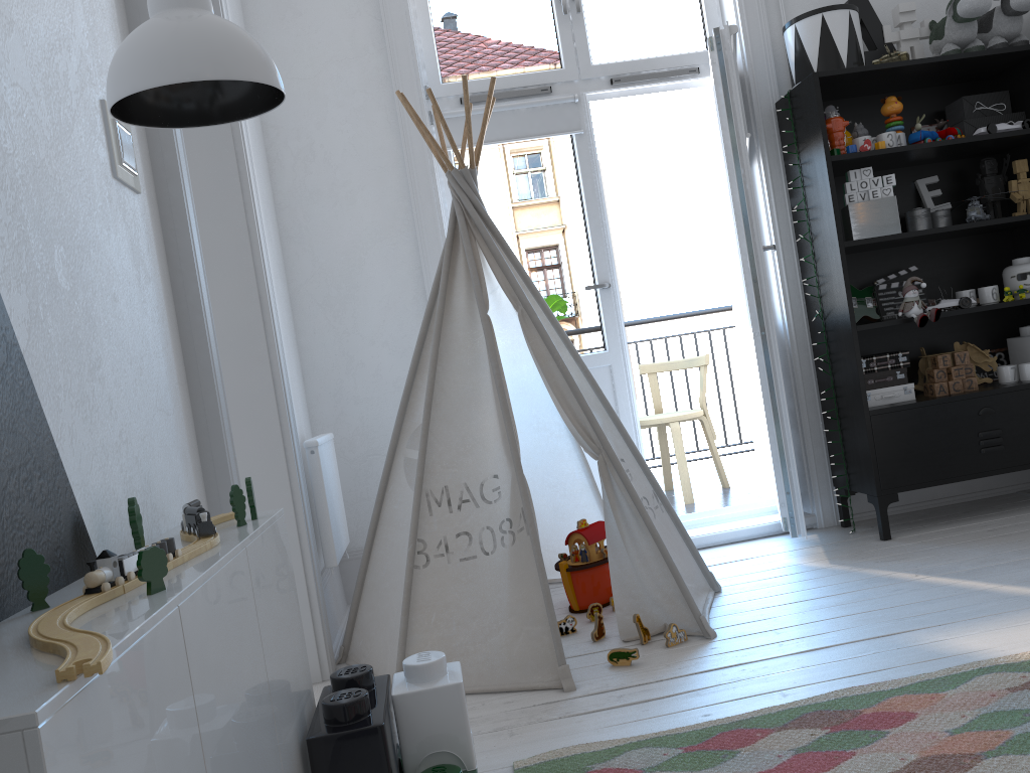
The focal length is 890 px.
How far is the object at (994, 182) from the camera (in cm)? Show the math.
Opposite edges: (993, 157), (990, 217)
True size ≈ 23.0 cm
Size in the image = √((993 − 990)² + (217 − 157)²) = 60 px
Depth = focal length × true size ÷ size in the image = 890 × 23.0 ÷ 60 = 341.2 cm
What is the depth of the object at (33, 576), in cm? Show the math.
Opposite edges: (34, 550), (33, 611)
True size ≈ 6.3 cm
Size in the image = √((34 − 33)² + (611 − 550)²) = 61 px
Depth = focal length × true size ÷ size in the image = 890 × 6.3 ÷ 61 = 91.9 cm
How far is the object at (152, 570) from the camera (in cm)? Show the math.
Opposite edges: (150, 546), (150, 595)
True size ≈ 5.0 cm
Size in the image = 595 − 546 = 49 px
Depth = focal length × true size ÷ size in the image = 890 × 5.0 ÷ 49 = 90.8 cm
